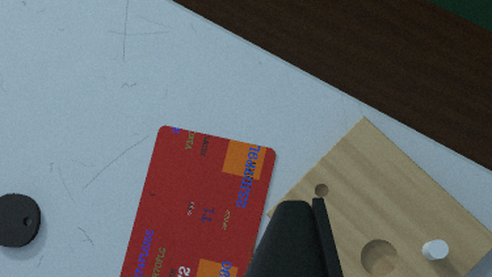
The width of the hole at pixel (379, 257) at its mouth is 0.6 inches.
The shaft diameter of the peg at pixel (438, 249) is 0.3 inches.
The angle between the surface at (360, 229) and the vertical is 90°.
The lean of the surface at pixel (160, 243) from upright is 90°.
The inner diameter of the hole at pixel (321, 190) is 0.2 inches.
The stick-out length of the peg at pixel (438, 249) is 0.8 inches.
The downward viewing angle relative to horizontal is 76°.
